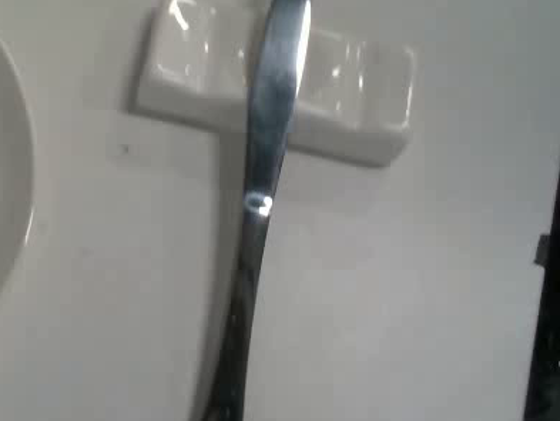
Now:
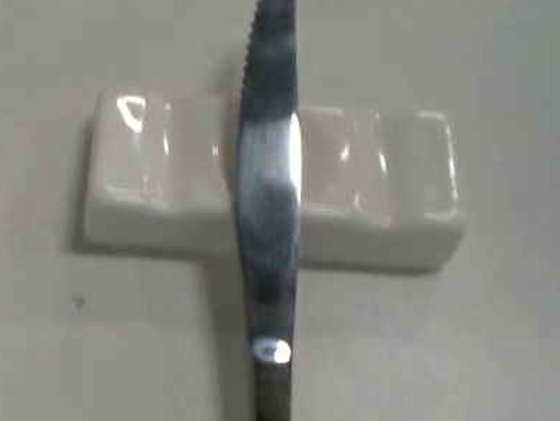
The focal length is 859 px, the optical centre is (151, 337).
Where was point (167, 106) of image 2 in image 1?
[212, 10]
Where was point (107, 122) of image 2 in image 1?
[166, 15]
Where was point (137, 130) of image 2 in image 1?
[186, 27]
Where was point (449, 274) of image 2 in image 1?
[395, 171]
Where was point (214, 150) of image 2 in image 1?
[240, 53]
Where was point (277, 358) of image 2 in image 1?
[260, 211]
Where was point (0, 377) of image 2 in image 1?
[62, 196]
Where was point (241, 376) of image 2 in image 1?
[233, 222]
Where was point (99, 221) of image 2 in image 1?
[148, 91]
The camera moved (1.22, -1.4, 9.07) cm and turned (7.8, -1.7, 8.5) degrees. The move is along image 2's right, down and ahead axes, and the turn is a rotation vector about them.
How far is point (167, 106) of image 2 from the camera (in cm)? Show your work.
In image 1: (212, 10)
Lens distortion: small
Corrected for the turn = (212, 10) rotated by (-7.8, 1.7, -8.5) degrees = (196, 130)
Shift in x = 196 - 167 = 29 px
Pixels from centre = 196 - 151 = 45 px
Depth = (focal length * move right - pixels from centre * move ahead) / shift = (859 * 1.22 - 45 * 9.07) / 29 = (1047.98 - 408.15) / 29 = 639.83 / 29 = 22.1 cm
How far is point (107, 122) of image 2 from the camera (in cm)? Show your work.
In image 1: (166, 15)
Lens distortion: small
Corrected for the turn = (166, 15) rotated by (-7.8, 1.7, -8.5) degrees = (153, 142)
Shift in x = 153 - 107 = 46 px
Pixels from centre = 153 - 151 = 2 px
Depth = (focal length * move right - pixels from centre * move ahead) / shift = (859 * 1.22 - 2 * 9.07) / 46 = (1047.98 - 18.14) / 46 = 1029.84 / 46 = 22.4 cm
